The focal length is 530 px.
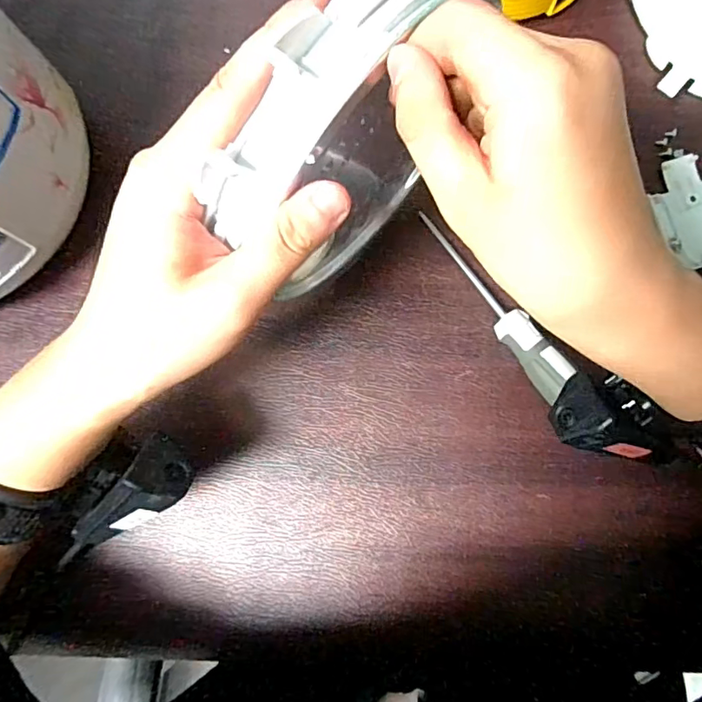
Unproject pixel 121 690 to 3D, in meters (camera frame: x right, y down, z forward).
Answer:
(-0.177, 0.267, 0.446)

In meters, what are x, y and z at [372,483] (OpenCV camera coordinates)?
(0.016, 0.086, 0.342)

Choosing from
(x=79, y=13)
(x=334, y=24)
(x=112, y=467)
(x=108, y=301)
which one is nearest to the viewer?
(x=334, y=24)

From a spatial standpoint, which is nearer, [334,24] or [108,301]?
[334,24]

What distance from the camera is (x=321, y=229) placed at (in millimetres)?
189

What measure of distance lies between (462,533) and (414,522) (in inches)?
1.21

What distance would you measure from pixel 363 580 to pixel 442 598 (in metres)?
0.05

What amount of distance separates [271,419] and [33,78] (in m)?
0.24

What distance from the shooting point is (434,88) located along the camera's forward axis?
0.16 metres

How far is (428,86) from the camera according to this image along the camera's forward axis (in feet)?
0.53

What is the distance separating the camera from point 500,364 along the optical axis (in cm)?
34.6

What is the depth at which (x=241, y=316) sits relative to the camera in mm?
193

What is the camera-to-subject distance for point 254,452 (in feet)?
1.16

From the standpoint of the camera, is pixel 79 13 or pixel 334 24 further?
pixel 79 13

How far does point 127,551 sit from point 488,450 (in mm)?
233

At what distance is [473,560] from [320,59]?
28.8 centimetres

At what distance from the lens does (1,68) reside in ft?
0.96

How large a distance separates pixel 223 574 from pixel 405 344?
18.4 cm

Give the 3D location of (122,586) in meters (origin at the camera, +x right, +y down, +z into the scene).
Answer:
(-0.136, 0.144, 0.344)

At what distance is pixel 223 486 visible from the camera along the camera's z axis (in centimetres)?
35.3

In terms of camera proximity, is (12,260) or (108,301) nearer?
(108,301)

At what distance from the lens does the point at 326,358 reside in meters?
0.36

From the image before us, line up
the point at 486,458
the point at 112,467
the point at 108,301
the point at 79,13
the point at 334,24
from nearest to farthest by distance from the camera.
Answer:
the point at 334,24, the point at 108,301, the point at 112,467, the point at 486,458, the point at 79,13
